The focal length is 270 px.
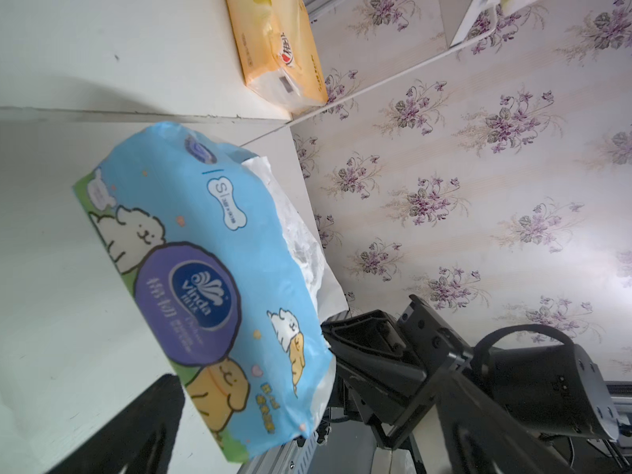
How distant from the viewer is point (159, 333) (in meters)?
0.095

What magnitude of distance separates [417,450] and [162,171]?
0.282 metres

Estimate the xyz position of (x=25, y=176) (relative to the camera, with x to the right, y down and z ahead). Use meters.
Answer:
(-0.232, -0.045, 0.207)

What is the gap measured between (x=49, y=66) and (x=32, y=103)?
0.018 meters

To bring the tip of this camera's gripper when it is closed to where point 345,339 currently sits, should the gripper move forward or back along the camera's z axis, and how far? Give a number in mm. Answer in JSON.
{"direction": "forward", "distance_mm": 103}

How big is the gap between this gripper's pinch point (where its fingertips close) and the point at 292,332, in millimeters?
19

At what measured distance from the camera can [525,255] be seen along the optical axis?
64.8 centimetres

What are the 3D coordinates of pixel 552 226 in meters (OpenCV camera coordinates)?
(0.542, -0.023, 0.618)

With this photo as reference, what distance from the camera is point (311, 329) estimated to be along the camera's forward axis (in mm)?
122

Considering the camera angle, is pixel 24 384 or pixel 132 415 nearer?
pixel 132 415

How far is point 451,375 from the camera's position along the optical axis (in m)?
0.090

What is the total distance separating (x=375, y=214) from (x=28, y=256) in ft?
2.227

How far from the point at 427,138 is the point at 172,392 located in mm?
721

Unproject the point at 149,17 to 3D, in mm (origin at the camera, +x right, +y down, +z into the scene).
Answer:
(-94, -115, 146)

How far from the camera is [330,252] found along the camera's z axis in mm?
824

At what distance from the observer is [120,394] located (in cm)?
24.0

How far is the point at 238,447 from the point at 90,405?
205mm

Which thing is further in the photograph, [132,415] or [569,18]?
[569,18]

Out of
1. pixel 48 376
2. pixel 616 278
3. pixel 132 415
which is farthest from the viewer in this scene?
pixel 616 278

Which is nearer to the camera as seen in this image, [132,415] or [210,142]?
[132,415]

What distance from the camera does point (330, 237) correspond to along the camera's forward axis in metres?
0.813

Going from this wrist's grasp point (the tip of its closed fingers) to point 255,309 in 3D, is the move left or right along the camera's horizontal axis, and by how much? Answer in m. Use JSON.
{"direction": "left", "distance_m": 0.021}

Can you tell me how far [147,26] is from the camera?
14.4cm

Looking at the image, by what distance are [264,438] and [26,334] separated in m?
0.215

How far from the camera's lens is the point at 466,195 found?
2.183 ft

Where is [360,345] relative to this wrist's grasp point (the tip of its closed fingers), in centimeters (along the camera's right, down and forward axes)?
(3.6, 3.0, 11.4)

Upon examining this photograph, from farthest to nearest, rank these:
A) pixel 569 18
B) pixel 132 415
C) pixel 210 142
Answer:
1. pixel 569 18
2. pixel 210 142
3. pixel 132 415
